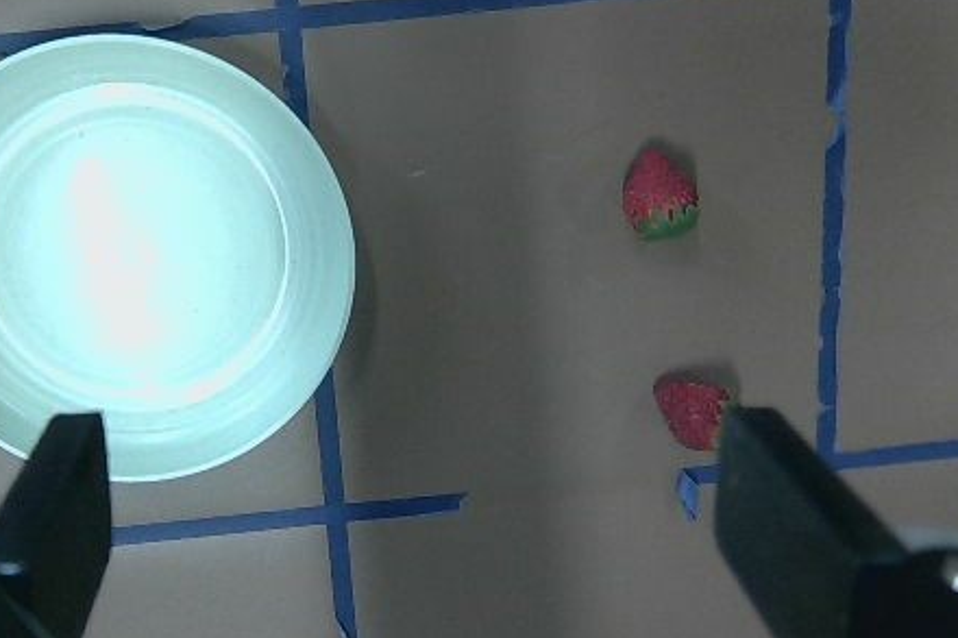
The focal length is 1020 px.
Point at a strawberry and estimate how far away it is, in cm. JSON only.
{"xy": [660, 194], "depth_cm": 43.8}
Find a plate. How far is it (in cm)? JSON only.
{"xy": [118, 238], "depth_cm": 45.1}
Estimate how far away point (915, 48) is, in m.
0.450
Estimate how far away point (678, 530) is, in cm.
50.2
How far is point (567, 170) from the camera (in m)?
0.457
